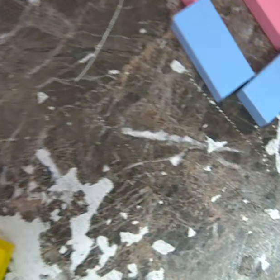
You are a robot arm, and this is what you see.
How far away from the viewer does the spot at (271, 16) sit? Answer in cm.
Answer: 21.0 cm
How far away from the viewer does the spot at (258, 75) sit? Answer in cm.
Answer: 20.6 cm
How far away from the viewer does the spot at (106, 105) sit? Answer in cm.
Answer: 22.1 cm
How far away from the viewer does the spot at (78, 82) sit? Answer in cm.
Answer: 22.3 cm
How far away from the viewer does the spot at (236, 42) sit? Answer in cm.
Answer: 22.4 cm
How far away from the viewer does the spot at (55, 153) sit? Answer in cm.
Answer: 21.9 cm
